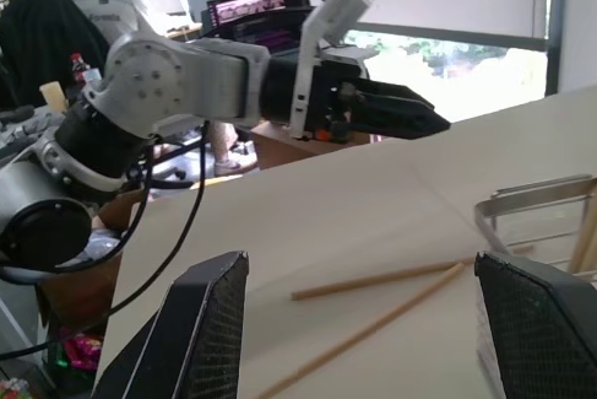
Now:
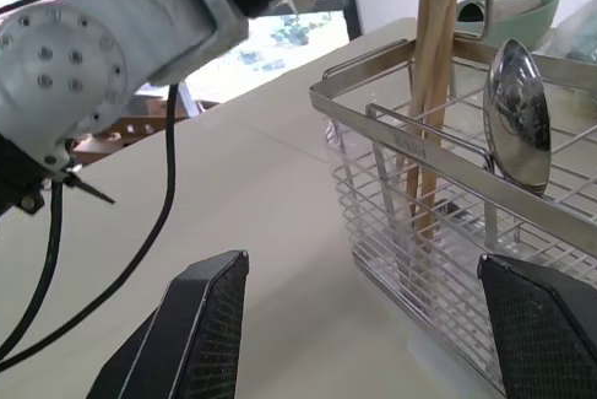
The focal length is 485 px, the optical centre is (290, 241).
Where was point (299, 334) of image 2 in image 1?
out of view
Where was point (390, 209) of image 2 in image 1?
hidden
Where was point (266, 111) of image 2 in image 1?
[436, 158]
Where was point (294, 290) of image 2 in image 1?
[411, 364]
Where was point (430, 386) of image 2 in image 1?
out of view
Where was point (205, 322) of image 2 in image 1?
on the gripper
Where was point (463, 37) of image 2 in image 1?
out of view
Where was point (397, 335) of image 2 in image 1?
out of view
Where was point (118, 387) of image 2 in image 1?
on the gripper
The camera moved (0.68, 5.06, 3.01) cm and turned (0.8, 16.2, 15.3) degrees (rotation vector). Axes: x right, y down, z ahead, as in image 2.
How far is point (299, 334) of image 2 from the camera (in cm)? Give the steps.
Match in image 1: out of view, so can't triangulate
Estimated depth ≈ 31.9 cm
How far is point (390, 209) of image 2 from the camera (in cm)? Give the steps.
Match in image 1: hidden, so can't triangulate
Estimated depth ≈ 27.9 cm
